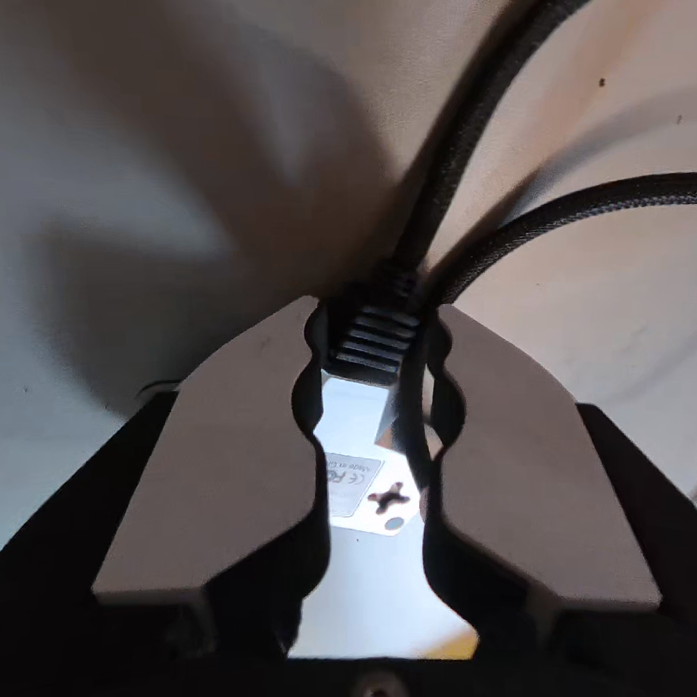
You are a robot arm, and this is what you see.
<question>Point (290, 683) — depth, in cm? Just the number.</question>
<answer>5.2</answer>
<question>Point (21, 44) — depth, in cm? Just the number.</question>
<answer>10.4</answer>
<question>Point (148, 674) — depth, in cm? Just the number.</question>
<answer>5.6</answer>
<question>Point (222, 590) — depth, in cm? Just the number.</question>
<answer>6.5</answer>
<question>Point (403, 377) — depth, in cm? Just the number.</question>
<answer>15.2</answer>
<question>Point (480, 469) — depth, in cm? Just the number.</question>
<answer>7.9</answer>
